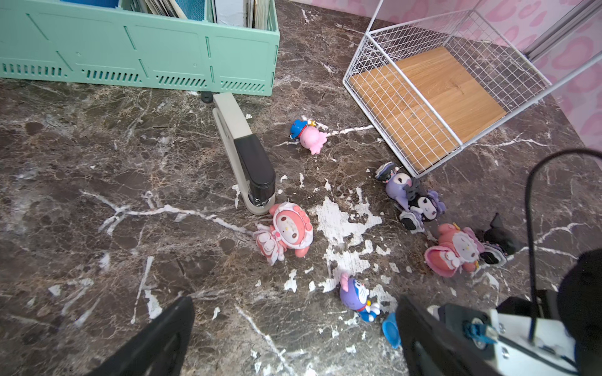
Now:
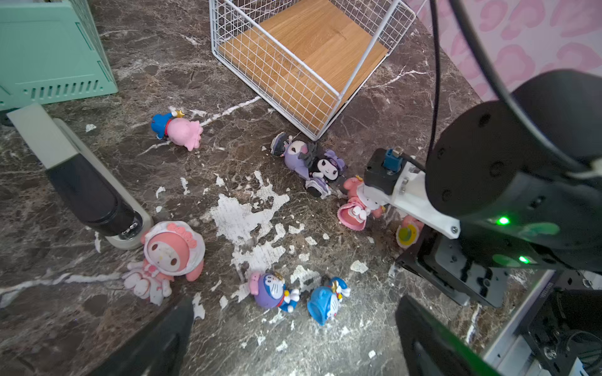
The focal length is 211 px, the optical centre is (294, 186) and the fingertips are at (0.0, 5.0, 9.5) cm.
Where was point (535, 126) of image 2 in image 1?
out of view
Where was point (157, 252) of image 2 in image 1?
[285, 223]
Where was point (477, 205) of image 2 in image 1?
out of view
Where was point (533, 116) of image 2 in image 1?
out of view
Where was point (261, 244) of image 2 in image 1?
[350, 251]
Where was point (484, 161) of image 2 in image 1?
out of view
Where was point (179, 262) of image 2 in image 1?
[298, 237]
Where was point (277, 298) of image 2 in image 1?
[362, 302]
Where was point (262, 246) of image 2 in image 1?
[351, 253]
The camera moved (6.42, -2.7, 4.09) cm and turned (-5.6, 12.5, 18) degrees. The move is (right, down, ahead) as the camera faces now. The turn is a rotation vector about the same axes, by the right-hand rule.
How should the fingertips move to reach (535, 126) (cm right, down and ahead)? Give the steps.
Match in image 1: out of view, so can't triangulate
Depth by eye ≈ 8.3 cm
Right of the camera ≈ 9.5 cm
Down from the camera ≈ -2.2 cm
Offset = (right, down, depth) - fingertips = (9.5, -2.2, 8.3) - (0.0, 5.0, 9.5) = (9.5, -7.2, -1.2) cm
Between the fingers? no
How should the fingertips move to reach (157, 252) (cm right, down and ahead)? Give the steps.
Match in image 1: (285, 223)
Lens distortion: small
Corrected for the turn = (285, 223) rotated by (5.6, -12.5, -18) degrees = (248, 211)
Shift in x = 248 - 157 = 91 px
Pixels from centre = 248 - 294 = -46 px
Depth = (focal length × move right - pixels from centre × move ahead) / shift = (211 × 6.42 - (-46) × 4.09) / 91 = (1354.62 - (-188.14)) / 91 = 1542.76 / 91 = 17.0 cm
Right of the camera ≈ -11.0 cm
Down from the camera ≈ 4.9 cm
Offset = (right, down, depth) - fingertips = (-11.0, 4.9, 17.0) - (0.0, 5.0, 9.5) = (-11.0, -0.1, 7.5) cm
Between the fingers? no
